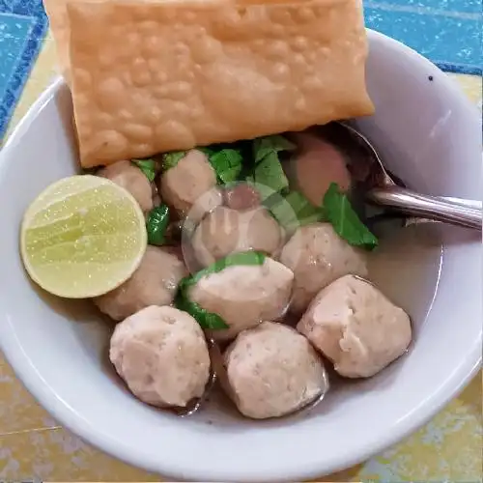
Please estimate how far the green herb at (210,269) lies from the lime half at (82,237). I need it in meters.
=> Roughly 0.044 meters
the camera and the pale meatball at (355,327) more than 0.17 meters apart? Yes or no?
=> Yes
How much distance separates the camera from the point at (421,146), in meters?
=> Roughly 0.366 meters
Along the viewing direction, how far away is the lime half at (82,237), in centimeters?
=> Roughly 32.9 centimeters
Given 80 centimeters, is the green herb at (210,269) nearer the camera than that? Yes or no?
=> Yes
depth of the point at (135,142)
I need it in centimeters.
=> Roughly 34.2 centimeters
